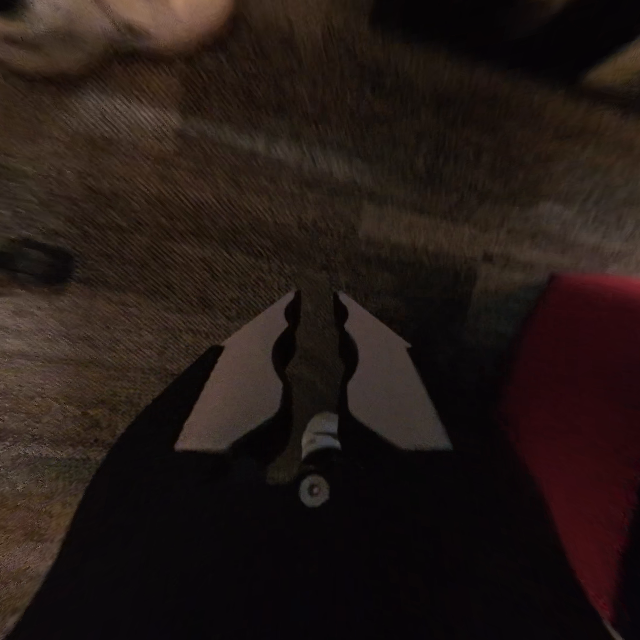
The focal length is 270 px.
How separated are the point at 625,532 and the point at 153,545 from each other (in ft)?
1.598

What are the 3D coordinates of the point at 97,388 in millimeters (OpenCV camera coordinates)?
(-326, 101, 394)

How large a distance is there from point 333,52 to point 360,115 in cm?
8.2

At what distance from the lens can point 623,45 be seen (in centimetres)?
37.1

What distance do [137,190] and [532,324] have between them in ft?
2.111

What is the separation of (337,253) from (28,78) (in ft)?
1.430

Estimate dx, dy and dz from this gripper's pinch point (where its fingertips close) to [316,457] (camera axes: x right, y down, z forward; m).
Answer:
(-0.006, 0.239, 0.285)

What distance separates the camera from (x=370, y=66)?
371 mm

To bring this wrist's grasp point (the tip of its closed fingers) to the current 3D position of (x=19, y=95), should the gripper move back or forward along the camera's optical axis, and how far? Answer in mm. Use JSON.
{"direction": "forward", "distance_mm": 178}

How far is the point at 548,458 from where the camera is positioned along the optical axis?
0.399 meters

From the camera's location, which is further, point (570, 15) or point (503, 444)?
point (570, 15)

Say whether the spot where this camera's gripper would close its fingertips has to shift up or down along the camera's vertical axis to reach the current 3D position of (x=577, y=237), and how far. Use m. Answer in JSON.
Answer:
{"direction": "up", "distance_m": 0.123}

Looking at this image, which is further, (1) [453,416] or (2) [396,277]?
(2) [396,277]

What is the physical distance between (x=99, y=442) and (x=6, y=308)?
0.256 meters

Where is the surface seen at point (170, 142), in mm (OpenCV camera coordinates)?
(-185, -220, 333)

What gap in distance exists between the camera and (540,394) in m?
0.432

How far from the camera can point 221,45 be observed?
356 mm

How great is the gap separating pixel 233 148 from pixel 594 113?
542 mm

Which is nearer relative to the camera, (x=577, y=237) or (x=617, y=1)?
(x=617, y=1)

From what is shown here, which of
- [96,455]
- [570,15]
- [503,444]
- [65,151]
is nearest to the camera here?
[503,444]

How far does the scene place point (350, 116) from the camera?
1.259 ft

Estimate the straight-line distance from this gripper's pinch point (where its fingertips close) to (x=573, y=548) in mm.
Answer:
474

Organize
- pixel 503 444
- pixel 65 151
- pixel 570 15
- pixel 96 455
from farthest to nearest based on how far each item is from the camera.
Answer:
pixel 96 455, pixel 570 15, pixel 65 151, pixel 503 444

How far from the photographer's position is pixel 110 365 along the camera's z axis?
38.7cm

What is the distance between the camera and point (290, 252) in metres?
0.400

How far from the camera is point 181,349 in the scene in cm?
39.2

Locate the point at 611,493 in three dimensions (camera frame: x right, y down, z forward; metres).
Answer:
(0.350, 0.209, 0.323)
